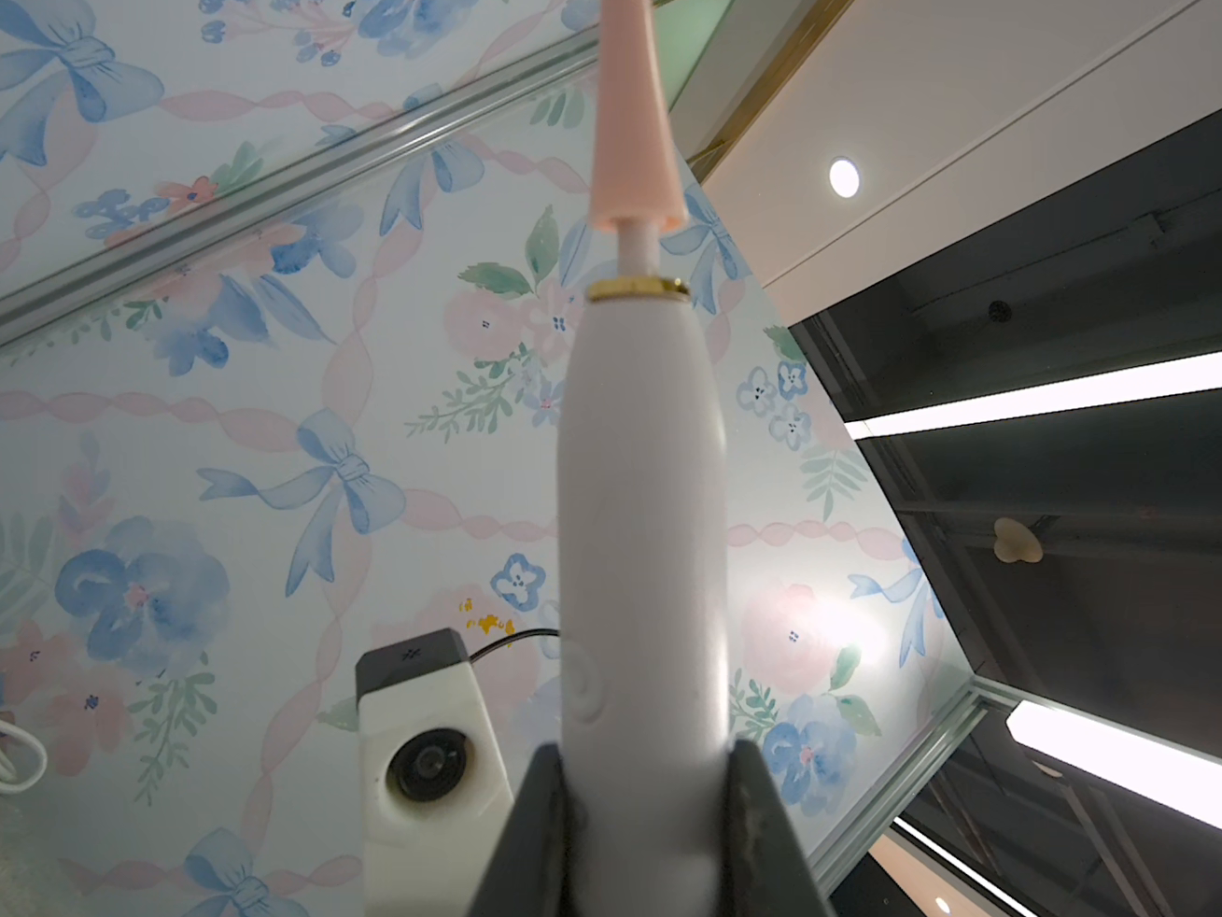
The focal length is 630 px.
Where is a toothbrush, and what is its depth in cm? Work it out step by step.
Position in the image: (639, 455)
Opposite edges: (565, 403), (716, 401)
Size in the image = sqrt((716 - 565)^2 + (403 - 401)^2) = 151 px
Real size ≈ 1.9 cm
Depth = focal length * real size / size in the image = 630 * 1.9 / 151 = 7.9 cm
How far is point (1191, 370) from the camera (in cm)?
142.5
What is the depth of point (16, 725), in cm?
58.9
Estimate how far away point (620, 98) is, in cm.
7.9
